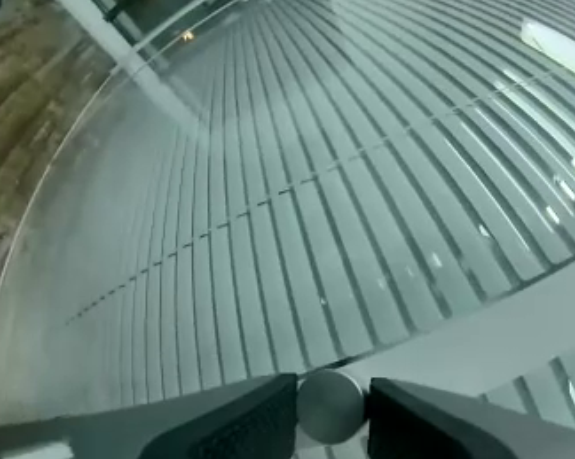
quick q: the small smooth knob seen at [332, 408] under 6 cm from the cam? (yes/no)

No

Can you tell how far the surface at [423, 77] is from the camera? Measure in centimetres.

I'd say 23.0 cm.

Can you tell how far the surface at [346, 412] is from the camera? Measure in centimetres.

That's 8.9 cm.

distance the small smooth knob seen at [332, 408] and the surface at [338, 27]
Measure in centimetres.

Somewhere around 49.0 cm.

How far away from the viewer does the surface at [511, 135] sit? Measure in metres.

It's 0.154 m away.

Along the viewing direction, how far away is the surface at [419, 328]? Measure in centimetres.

Depth: 12.9 cm.

